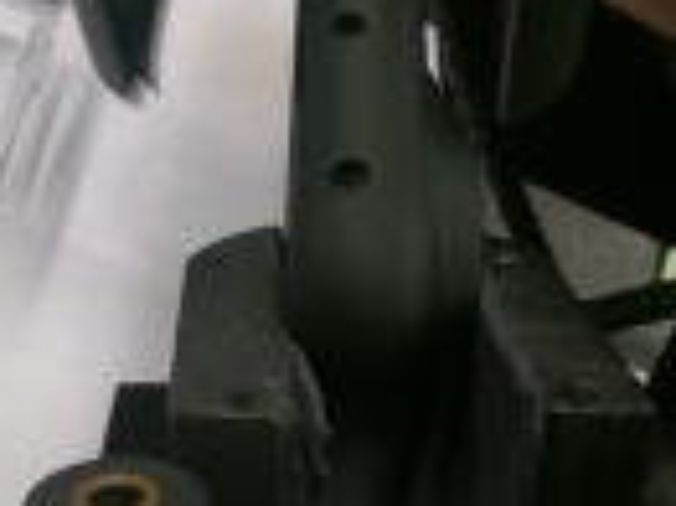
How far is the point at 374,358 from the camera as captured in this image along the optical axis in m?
0.092

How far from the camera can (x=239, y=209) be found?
1.222 feet

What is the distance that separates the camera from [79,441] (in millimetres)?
276

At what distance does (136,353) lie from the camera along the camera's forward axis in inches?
12.06

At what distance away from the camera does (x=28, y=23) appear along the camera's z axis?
394 millimetres

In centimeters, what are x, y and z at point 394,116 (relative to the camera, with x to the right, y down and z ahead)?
(0.5, -1.2, 10.2)

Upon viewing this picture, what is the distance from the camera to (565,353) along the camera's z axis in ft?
0.287

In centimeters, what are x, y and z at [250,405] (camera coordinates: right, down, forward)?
(-0.6, 1.1, 7.7)

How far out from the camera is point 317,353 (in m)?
0.093

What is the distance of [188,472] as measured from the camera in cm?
7.5

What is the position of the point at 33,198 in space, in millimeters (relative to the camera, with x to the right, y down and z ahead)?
(-92, -16, 332)

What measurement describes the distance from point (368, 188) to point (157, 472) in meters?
0.034

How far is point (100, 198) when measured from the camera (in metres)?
0.345
